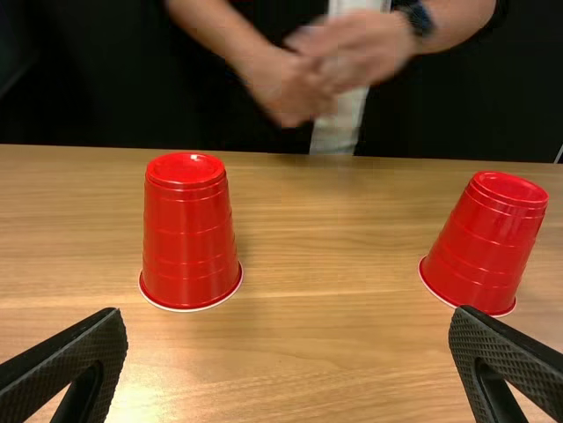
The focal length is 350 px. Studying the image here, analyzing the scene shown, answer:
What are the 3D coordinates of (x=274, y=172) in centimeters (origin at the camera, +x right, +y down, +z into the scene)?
(-1.7, -5.9, 54.7)

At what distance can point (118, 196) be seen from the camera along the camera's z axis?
438 mm

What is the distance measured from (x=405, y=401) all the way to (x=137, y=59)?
658mm

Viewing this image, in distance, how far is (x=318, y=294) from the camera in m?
0.323

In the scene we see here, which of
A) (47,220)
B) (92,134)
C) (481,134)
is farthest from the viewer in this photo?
(481,134)

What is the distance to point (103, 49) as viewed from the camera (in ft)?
1.973

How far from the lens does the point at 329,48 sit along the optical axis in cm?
36.4

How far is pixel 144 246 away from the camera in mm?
286

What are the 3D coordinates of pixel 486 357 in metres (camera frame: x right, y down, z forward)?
(0.040, 0.029, 0.068)

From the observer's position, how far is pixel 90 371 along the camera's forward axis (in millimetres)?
67

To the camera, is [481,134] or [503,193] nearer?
[503,193]

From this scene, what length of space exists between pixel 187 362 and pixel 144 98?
21.68 inches

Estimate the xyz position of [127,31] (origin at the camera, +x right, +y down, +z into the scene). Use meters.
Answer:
(-0.274, -0.313, 0.597)

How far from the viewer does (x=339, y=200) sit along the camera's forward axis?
0.488m

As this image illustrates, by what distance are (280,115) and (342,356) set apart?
30.3 cm

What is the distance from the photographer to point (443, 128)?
0.710 metres

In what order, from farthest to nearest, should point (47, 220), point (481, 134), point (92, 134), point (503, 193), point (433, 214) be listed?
point (481, 134), point (92, 134), point (433, 214), point (47, 220), point (503, 193)

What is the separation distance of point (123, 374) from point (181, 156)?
0.171 meters

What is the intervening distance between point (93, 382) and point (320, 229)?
359mm

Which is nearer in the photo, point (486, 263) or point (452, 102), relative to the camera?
point (486, 263)

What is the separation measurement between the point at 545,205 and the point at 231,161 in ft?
1.378

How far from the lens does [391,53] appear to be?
0.378 meters

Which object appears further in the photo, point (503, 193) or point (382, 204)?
point (382, 204)
